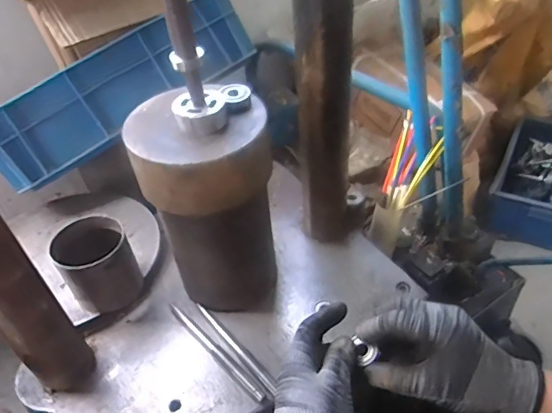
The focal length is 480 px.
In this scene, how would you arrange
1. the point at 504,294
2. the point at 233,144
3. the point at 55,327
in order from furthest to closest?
the point at 504,294 → the point at 55,327 → the point at 233,144

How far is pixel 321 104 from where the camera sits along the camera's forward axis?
1.851 feet

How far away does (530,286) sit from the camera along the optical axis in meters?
1.086

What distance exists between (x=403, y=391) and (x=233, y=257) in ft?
0.901

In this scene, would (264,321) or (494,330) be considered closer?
(264,321)

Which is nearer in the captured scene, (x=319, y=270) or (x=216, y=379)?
(x=216, y=379)

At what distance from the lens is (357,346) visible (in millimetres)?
445

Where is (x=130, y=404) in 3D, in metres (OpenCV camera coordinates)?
(-0.165, 0.227, 0.548)

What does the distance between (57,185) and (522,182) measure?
114.5cm

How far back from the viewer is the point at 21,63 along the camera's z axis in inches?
36.73

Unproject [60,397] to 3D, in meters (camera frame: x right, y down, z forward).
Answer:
(-0.248, 0.222, 0.560)

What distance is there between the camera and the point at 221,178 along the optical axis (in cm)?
47.6

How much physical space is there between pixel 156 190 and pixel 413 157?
1.357 ft

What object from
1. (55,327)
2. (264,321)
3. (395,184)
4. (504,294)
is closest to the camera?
(55,327)

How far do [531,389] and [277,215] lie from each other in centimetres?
44.6

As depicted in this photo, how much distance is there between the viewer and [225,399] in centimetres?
54.4

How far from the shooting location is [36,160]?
726mm

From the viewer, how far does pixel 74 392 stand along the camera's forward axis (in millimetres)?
566

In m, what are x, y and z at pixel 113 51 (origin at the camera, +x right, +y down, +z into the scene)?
(-0.236, -0.224, 0.739)

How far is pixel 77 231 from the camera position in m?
0.599

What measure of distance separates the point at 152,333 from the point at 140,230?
18.8 centimetres

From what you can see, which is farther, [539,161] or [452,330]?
[539,161]

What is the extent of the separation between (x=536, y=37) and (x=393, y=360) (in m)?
0.955
